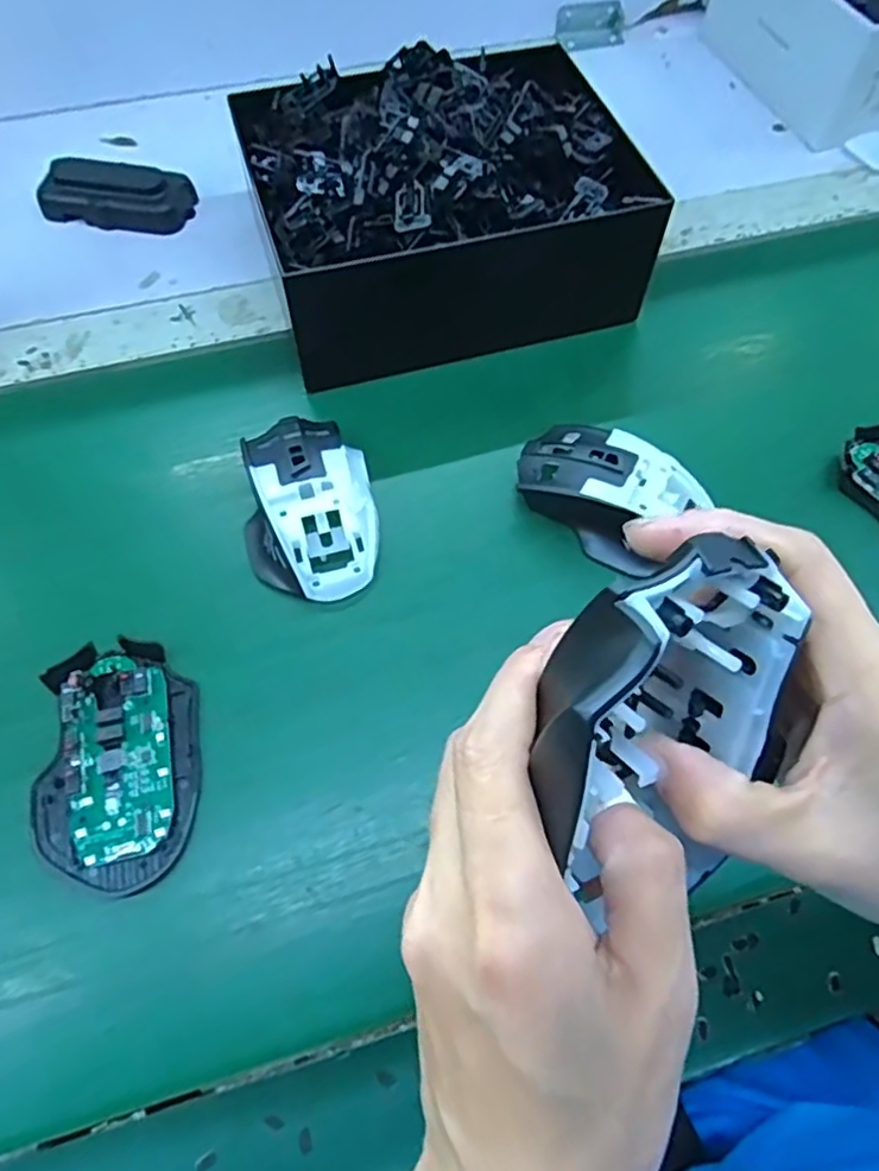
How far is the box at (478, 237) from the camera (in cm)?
46.6
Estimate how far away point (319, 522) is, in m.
0.382
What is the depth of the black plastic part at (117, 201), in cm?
52.7
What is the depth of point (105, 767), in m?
0.331
